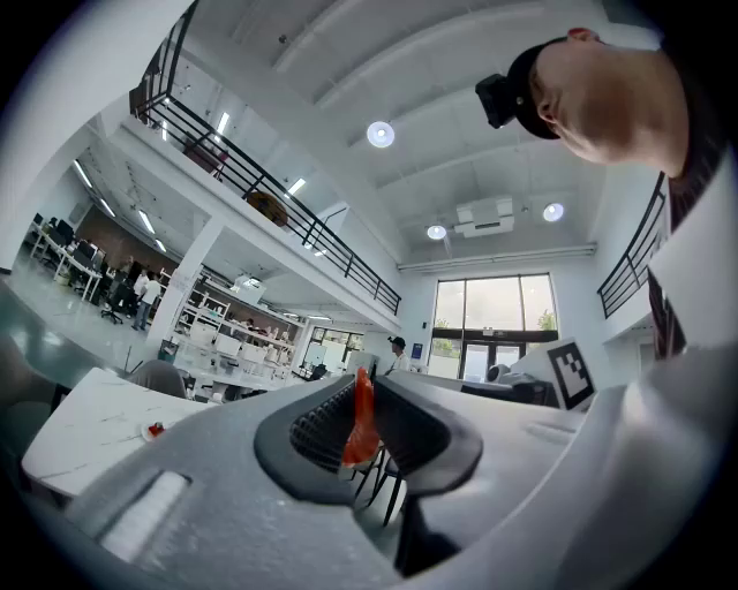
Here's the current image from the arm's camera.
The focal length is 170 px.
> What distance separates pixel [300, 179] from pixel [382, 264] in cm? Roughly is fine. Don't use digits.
Three hundred fifty-four centimetres.
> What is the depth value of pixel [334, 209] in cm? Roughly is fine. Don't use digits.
Four hundred seventy-eight centimetres.
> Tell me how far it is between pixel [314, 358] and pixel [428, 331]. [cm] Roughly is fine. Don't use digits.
Four hundred sixty centimetres.
